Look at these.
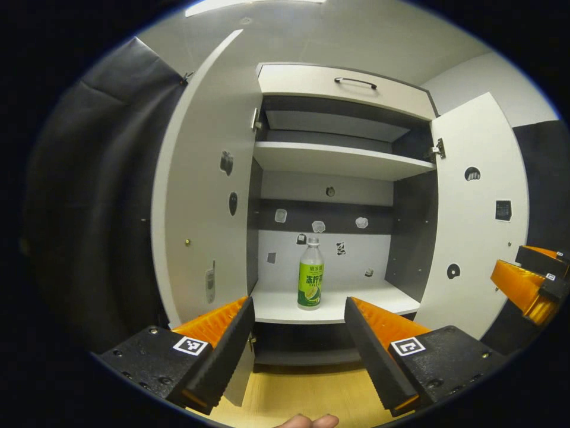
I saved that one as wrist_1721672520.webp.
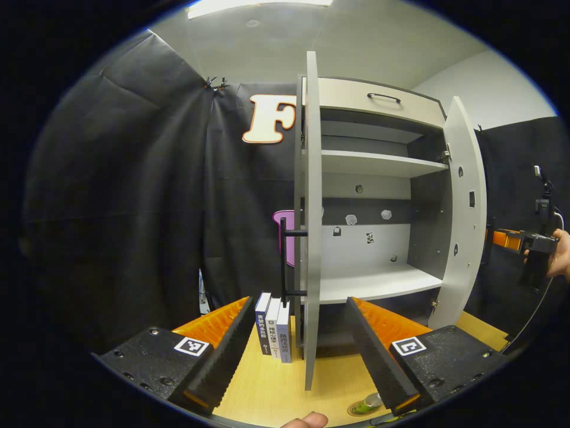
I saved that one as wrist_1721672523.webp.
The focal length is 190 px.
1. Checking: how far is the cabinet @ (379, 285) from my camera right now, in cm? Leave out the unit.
52.1
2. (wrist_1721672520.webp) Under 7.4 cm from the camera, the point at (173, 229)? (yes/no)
No.
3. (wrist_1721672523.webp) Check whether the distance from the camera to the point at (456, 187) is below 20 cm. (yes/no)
No.
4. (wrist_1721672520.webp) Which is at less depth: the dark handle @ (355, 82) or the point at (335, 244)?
dark handle @ (355, 82)
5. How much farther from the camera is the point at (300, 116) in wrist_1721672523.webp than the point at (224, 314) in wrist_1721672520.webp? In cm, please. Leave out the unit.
32.6
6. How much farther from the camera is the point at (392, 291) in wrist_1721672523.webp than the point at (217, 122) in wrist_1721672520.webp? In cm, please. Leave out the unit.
27.6
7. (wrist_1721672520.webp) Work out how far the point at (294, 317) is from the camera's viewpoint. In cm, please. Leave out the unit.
39.3
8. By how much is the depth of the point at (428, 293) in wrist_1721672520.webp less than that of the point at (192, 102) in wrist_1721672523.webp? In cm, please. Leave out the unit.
26.3
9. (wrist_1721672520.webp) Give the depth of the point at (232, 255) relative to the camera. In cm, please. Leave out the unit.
28.5
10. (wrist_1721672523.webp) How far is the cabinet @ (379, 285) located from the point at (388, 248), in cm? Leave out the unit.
23.8
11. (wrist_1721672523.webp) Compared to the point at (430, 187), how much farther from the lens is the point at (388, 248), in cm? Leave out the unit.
15.2
